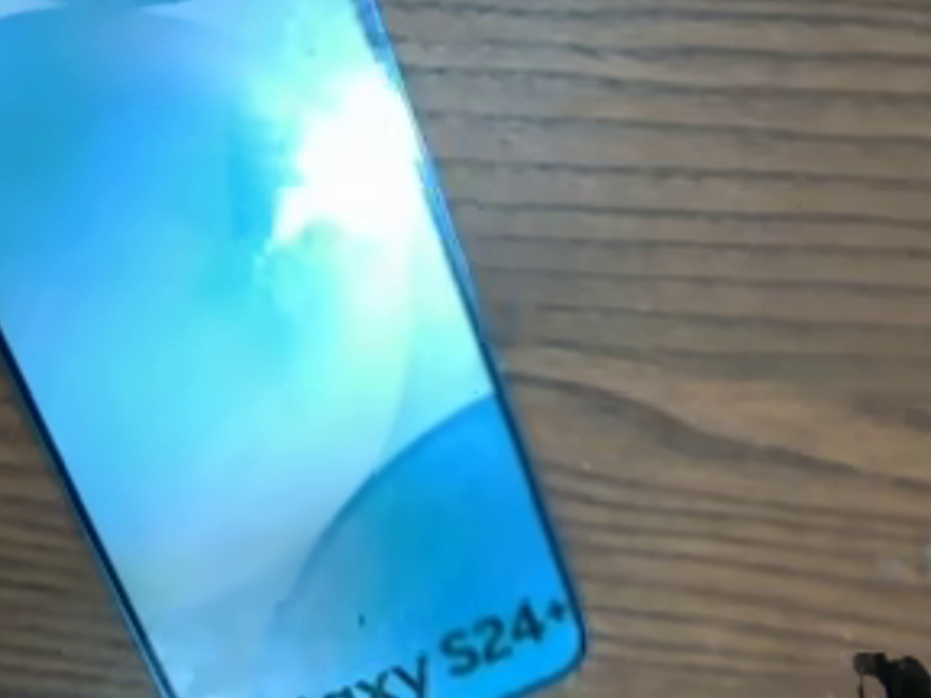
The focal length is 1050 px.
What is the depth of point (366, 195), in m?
0.173
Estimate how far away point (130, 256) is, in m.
0.167
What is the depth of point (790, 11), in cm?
18.8
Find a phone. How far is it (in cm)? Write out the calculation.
Position in the image: (121, 30)
Endpoints: (23, 402), (444, 211)
Size in pixels = √((444 − 23)² + (402 − 211)²) = 462 px
Actual size ≈ 7.6 cm
Depth = focal length × actual size / size in pixels = 1050 × 7.6 / 462 = 17.3 cm
